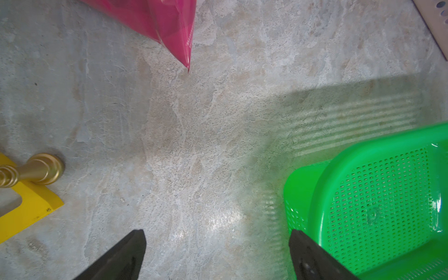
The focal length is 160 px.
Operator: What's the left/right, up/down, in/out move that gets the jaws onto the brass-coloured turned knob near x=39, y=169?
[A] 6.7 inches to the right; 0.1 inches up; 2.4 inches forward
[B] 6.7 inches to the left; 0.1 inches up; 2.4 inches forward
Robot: B
